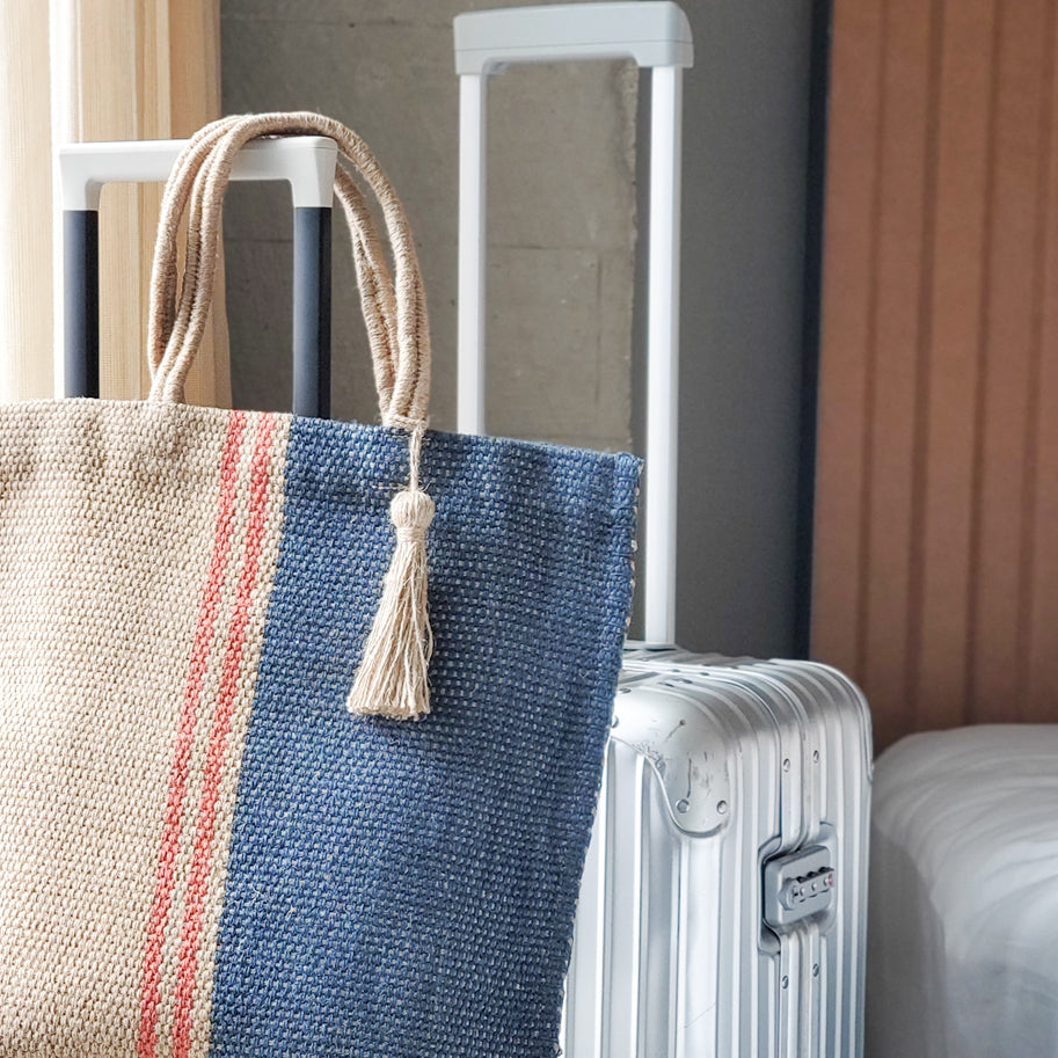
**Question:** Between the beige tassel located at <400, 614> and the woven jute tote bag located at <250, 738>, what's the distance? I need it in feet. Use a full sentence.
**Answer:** The actual distance between the beige tassel located at <400, 614> and the woven jute tote bag located at <250, 738> is close to 0.4 ft.

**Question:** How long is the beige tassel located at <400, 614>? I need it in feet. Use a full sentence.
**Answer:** A ruler laid along the beige tassel located at <400, 614> would read about 0.5 ft.

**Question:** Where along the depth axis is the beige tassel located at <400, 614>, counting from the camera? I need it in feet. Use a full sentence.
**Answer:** The beige tassel located at <400, 614> has a depth from the camera of 4.5 ft.

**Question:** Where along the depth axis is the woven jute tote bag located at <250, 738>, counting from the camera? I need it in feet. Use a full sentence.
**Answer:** The distance between the lens and the woven jute tote bag located at <250, 738> is 4.6 ft.

